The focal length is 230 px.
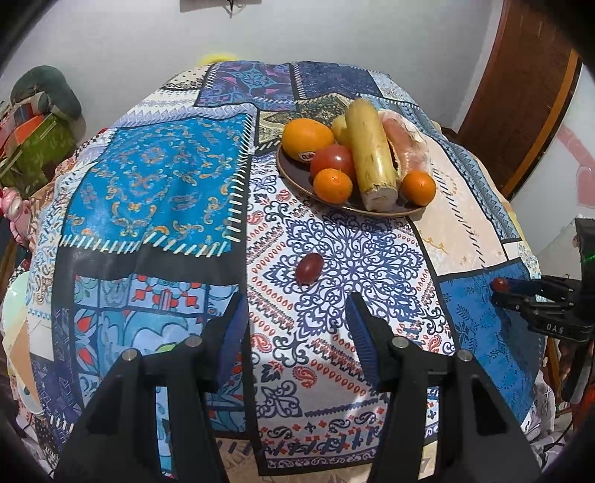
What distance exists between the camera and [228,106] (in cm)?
33.8

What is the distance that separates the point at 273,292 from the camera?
0.566ft

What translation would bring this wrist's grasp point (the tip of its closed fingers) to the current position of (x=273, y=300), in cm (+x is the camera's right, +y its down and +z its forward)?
(-1.9, 1.2, 3.8)

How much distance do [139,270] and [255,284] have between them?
98 millimetres

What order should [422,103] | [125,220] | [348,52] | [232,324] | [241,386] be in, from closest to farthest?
[232,324], [241,386], [125,220], [348,52], [422,103]

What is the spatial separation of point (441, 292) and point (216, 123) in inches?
14.67

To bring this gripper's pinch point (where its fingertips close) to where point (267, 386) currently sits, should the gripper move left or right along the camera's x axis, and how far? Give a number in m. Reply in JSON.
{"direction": "left", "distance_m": 0.020}

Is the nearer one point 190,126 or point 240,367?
point 240,367

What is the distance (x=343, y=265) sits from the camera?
19.3 cm

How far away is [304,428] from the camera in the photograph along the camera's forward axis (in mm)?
107

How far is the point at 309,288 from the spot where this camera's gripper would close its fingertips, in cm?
4.8

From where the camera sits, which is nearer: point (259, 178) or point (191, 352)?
point (191, 352)

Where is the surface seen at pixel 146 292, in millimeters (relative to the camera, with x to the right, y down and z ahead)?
(-116, 41, 143)

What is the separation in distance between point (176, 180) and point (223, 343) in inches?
7.70

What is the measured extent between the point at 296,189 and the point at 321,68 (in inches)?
18.44

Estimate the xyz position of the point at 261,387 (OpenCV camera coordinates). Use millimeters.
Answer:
(-24, 98, 126)

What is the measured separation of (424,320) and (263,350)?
131 mm

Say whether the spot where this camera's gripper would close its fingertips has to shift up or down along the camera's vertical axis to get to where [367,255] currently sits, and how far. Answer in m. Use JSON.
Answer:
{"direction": "up", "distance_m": 0.021}

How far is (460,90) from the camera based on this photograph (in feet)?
4.327

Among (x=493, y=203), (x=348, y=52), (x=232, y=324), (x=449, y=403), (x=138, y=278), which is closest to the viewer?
(x=449, y=403)

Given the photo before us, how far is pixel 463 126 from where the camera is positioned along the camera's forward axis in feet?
5.035

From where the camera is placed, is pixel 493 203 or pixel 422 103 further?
pixel 422 103

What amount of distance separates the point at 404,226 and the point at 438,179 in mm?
140

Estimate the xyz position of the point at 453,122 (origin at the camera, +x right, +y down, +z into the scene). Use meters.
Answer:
(1.534, -1.157, 1.641)

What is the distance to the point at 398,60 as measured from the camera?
1076mm

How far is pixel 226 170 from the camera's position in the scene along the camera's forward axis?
249 millimetres

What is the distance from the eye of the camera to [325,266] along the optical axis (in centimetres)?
19.2
